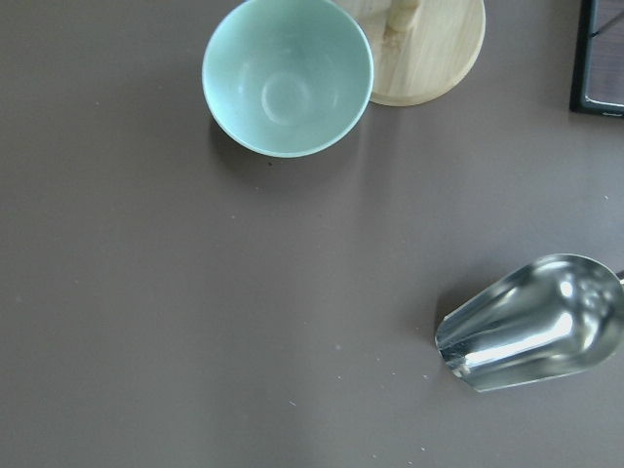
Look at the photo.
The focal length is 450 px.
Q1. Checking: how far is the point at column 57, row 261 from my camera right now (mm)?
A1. 407 mm

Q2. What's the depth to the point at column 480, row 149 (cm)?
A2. 40.2 cm

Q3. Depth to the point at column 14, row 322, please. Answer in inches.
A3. 16.0 in

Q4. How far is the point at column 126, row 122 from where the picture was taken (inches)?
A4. 16.2 in

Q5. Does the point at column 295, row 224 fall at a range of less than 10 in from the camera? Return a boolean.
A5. False

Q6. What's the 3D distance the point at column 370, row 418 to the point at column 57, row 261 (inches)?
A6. 12.3 in

